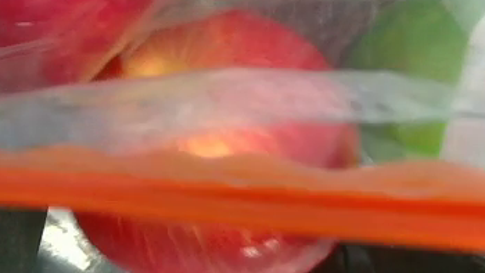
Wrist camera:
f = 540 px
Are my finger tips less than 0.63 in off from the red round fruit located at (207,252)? No.
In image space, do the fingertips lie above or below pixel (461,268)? Above.
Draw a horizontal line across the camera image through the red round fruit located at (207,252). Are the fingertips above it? Yes.
